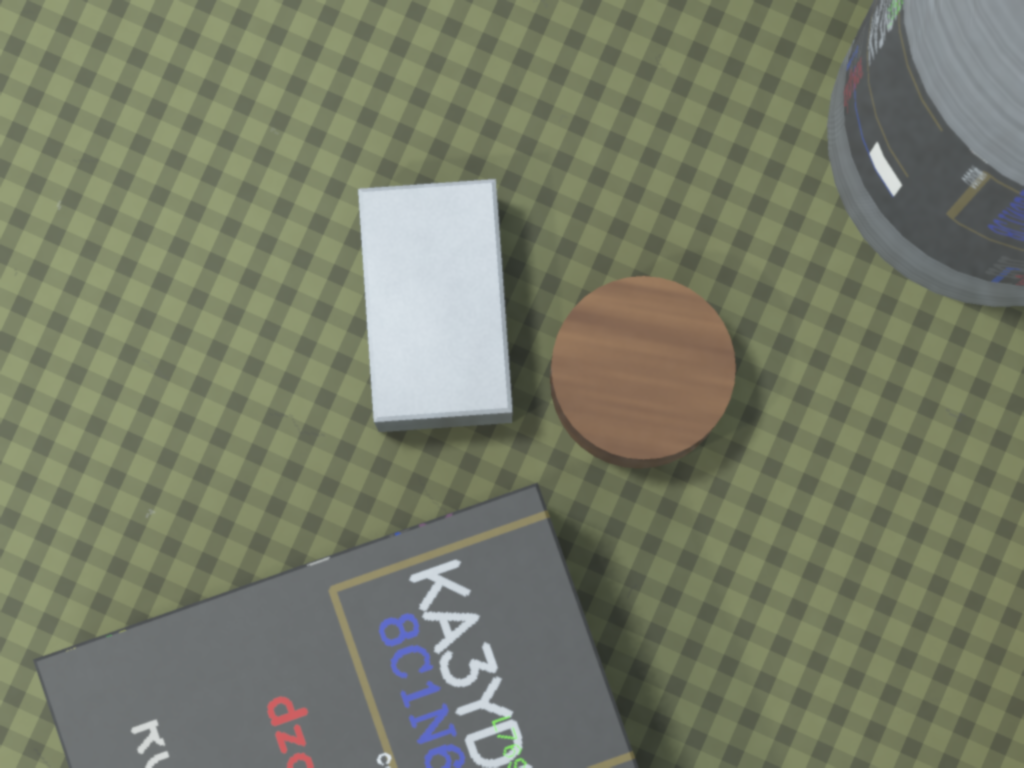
### How far away does the spot at (521, 616) sit from the point where this was shot?
A) 149 cm B) 73 cm C) 306 cm
B)

### Less than 40 cm between the lens and the spot at (252, 659)?
A) No B) Yes
A)

### Measured from the camera, is the spot at (805, 370) farther than the spot at (973, 188)?
A) No B) Yes
B)

### Tell me the distance from the viewpoint to the cylinder at pixel (641, 372).
A) 77 cm B) 161 cm
A)

### What's the range from the camera to the block at pixel (435, 305)?
A) 77 cm B) 157 cm
A)

### What distance is the spot at (631, 400) from the camera at?
A) 43 cm B) 77 cm C) 13 cm D) 24 cm
B)

### Please report the distance between the lens and the spot at (359, 243).
A) 45 cm B) 80 cm C) 144 cm D) 258 cm
B)

